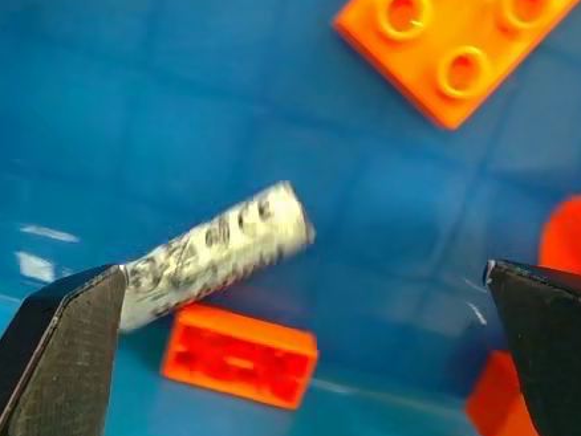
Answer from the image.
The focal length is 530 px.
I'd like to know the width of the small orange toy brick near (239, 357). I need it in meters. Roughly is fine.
0.02 m

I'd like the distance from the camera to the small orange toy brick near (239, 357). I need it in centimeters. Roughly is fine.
12 cm

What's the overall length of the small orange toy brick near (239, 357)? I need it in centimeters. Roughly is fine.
3 cm

